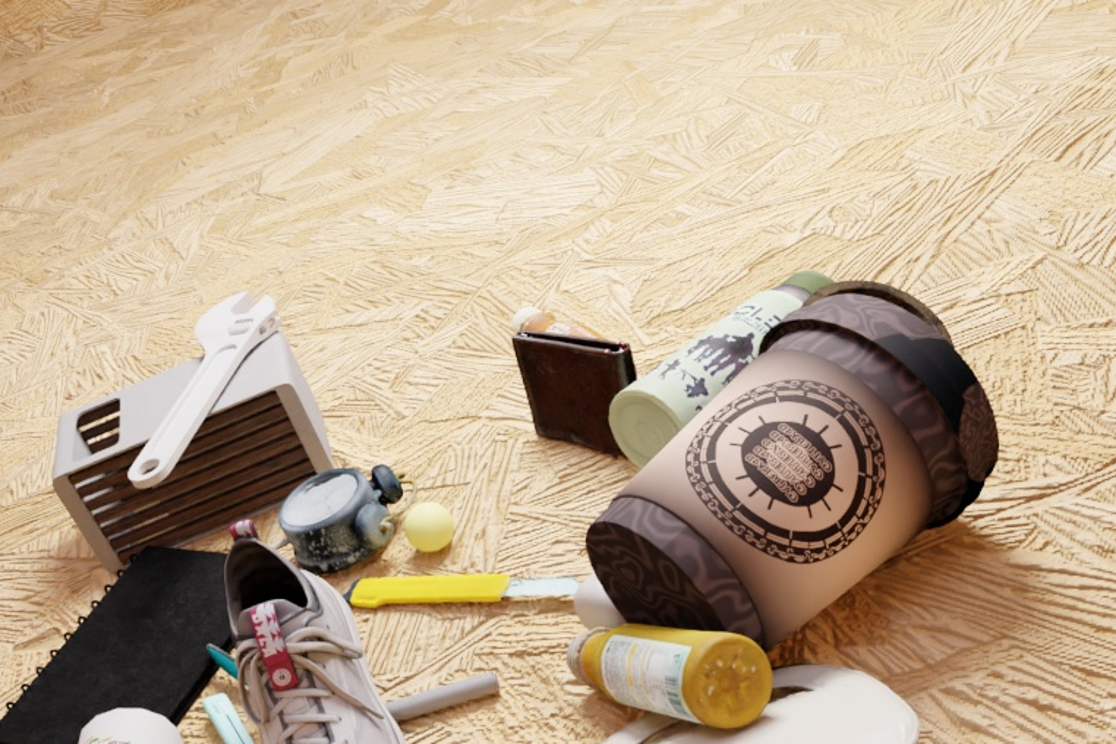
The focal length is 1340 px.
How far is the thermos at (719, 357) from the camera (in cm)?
105.8
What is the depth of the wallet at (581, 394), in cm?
110.3
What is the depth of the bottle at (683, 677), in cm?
82.0
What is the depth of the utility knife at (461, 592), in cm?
102.5
